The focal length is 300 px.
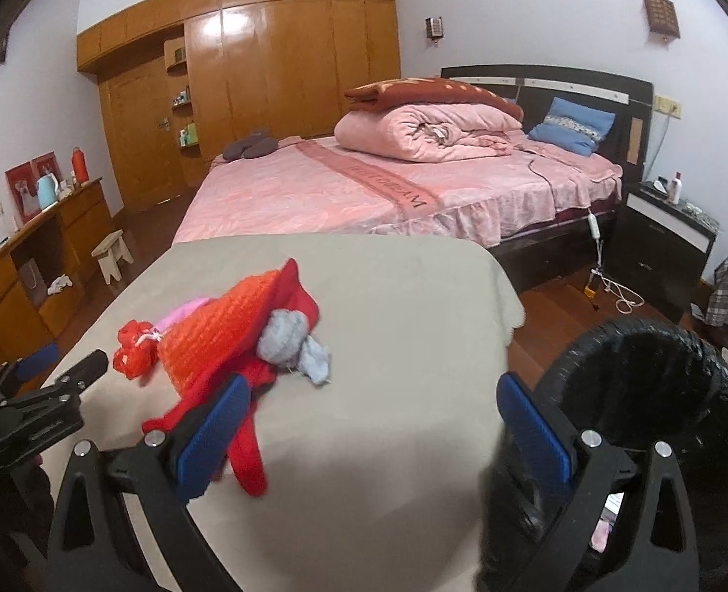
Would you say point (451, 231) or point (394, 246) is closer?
point (394, 246)

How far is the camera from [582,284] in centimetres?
107.6

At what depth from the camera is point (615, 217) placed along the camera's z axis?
100.1cm

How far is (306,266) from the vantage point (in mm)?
387

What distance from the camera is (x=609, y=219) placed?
1018 millimetres

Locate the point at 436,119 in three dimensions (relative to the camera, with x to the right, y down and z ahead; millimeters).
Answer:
(266, -659, 958)

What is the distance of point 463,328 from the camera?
277 millimetres

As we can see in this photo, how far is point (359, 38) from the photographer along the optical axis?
2.358 m

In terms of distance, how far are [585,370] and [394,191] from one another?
70.1 centimetres

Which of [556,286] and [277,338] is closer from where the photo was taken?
[277,338]

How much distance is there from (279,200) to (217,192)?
34.8 centimetres

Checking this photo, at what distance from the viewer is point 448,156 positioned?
3.316 ft

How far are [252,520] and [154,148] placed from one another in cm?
390.4

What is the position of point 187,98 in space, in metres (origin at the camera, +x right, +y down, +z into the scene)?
(-1.862, -2.038, 2.210)

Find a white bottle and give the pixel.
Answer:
(675,187)

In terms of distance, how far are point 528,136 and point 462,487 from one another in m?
1.787

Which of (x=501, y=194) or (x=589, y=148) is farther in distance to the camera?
(x=589, y=148)

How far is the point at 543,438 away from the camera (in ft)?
0.222
